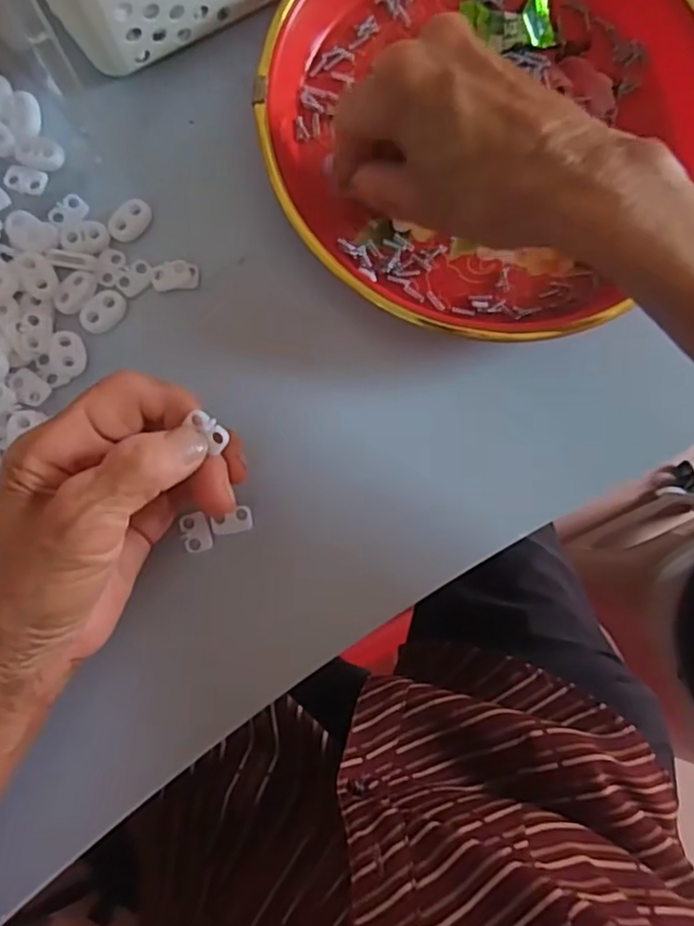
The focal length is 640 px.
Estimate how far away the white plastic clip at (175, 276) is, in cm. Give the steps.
Opposite edges: (150, 279), (200, 274)
Real size ≈ 2.4 cm
Apparent size = √((200 - 150)² + (279 - 274)²) = 50 px
Distance from the camera = focal length × real size / apparent size = 640 × 2.4 / 50 = 30.7 cm
